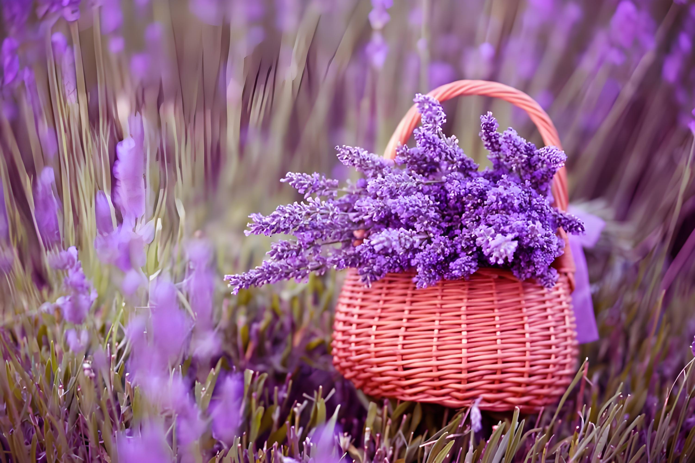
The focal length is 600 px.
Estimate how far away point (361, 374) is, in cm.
53.7
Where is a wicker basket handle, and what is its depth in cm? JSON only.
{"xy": [534, 115], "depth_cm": 56.3}
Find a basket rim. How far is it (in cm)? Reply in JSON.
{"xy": [474, 276], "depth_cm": 51.8}
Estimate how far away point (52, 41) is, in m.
0.466
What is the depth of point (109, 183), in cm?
42.4
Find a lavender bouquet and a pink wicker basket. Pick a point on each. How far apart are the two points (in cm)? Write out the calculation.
Lavender bouquet: pixel (422, 213), depth ≈ 48.4 cm
Pink wicker basket: pixel (463, 317), depth ≈ 50.4 cm
Offset across the image ≈ 9.4 cm
Depth offset = 50.4 − 48.4 = 2.0 cm
Straight-line distance = √(offset across the image² + depth offset²) = √(9.4² + 2.0²) = 9.6 cm
